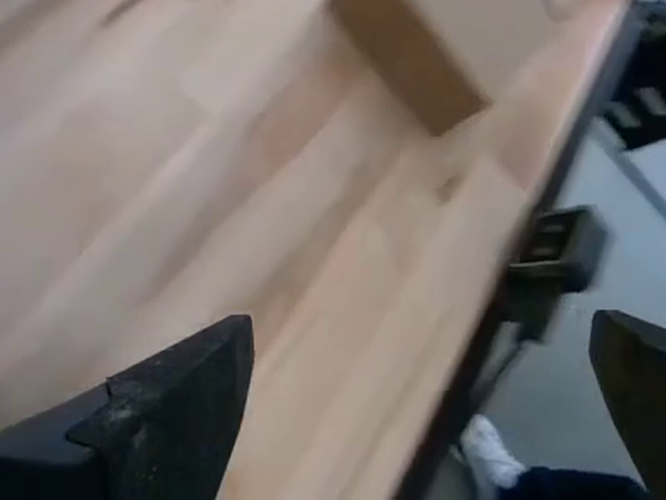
From this vantage point, how far off is pixel (251, 250)? Use cm. Roughly is fine. Write numbers in words.
Twenty-seven centimetres

What's the distance from my viewpoint to pixel (52, 26)? Use cm. Roughly is fine. Write numbers in words.
Twenty-four centimetres

Note to self: check how much farther pixel (520, 226) is from the camera than pixel (480, 49). Use cm. Roughly is fine. Write numbers in words.
Six centimetres

Depth estimate for pixel (340, 283), please. Use cm. Roughly is fine. Write numbers in words.
Twenty-nine centimetres

Depth reading at pixel (214, 180)? Use cm. Roughly is fine. Write numbers in words.
Twenty-six centimetres

